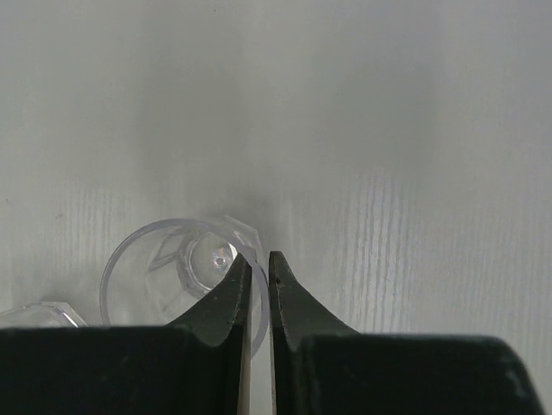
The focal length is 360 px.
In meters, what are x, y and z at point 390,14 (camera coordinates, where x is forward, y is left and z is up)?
(0.186, -0.060, 0.101)

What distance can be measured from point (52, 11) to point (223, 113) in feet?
0.37

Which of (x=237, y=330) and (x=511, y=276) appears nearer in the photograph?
(x=237, y=330)

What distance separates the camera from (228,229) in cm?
19.2

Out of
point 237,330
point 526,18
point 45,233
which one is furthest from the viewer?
point 45,233

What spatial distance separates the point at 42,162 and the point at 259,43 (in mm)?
141

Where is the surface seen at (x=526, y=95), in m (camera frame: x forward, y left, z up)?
(0.186, -0.131, 0.059)

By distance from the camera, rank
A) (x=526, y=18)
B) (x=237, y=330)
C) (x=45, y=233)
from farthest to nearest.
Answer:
(x=45, y=233) → (x=526, y=18) → (x=237, y=330)

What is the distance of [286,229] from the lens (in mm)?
197

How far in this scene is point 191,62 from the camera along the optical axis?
193 millimetres

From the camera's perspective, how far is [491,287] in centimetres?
19.4

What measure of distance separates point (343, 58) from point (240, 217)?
102mm

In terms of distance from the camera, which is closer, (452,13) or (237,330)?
(237,330)

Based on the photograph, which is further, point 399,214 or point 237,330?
point 399,214

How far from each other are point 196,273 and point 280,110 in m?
0.10

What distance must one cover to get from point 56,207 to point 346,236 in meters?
0.17

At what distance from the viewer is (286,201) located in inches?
7.71

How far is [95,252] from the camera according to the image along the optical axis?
20.3 cm

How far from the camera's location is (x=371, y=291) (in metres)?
0.20

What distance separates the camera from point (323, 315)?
8.3 cm

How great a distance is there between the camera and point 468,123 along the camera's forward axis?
188mm

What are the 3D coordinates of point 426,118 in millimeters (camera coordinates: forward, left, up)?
(189, -80, 47)

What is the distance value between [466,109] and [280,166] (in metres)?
0.10
